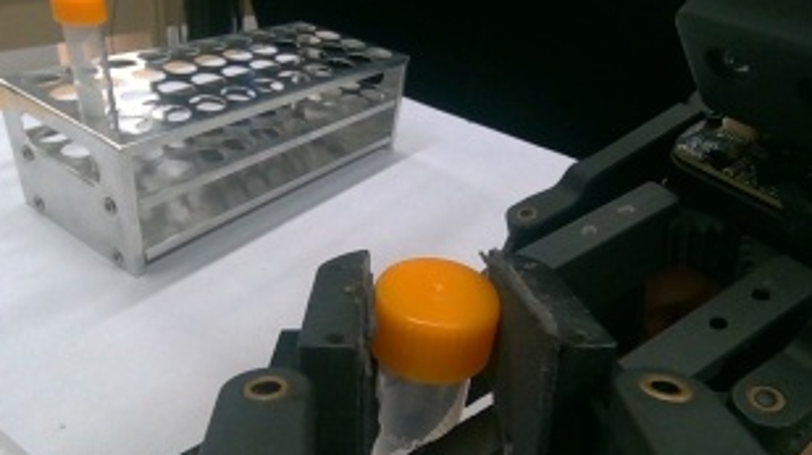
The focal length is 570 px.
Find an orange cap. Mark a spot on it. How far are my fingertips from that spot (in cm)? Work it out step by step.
Where the fingertips would meet: pixel (420, 302), depth ≈ 11.2 cm
Orange cap: pixel (434, 298), depth ≈ 9.2 cm
Forward = object depth - fingertip depth = 9.2 - 11.2 = -2.0 cm
Right of the fingertips ≈ 0.1 cm
Down from the fingertips ≈ -0.1 cm
Straight-line distance = √(forward² + right² + down²) = √((-2.0)² + 0.1² + (-0.1)²) = 2.0 cm
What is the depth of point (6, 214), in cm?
32.4
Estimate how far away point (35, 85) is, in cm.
29.0
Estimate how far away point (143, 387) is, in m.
0.241
